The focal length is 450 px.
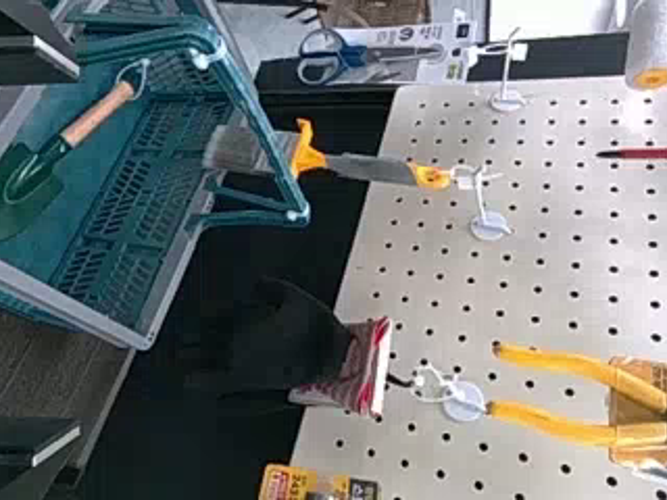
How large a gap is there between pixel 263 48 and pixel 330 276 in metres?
1.493

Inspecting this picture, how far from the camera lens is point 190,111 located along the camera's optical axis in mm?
533

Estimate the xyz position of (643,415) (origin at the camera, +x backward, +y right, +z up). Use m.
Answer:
(-0.295, 0.191, -0.103)

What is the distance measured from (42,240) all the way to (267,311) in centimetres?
23.6

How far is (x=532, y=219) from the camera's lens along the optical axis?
1.518 feet

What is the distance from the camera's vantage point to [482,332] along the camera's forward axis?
1.384 feet

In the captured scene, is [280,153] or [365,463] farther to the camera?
[365,463]

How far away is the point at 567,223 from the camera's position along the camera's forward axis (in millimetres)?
450

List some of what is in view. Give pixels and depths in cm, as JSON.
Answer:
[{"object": "trowel", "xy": [15, 196], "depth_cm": 38.1}]

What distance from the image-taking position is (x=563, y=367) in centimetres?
31.0

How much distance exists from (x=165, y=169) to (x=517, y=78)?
43.2cm

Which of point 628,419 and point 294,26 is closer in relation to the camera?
point 628,419

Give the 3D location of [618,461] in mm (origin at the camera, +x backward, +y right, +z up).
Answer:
(-295, 176, -132)

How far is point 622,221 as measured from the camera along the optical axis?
1.439 ft

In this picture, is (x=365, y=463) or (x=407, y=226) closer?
(x=365, y=463)

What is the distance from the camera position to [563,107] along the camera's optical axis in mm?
520

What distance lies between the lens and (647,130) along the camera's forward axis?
18.86 inches

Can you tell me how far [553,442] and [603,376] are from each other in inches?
3.83
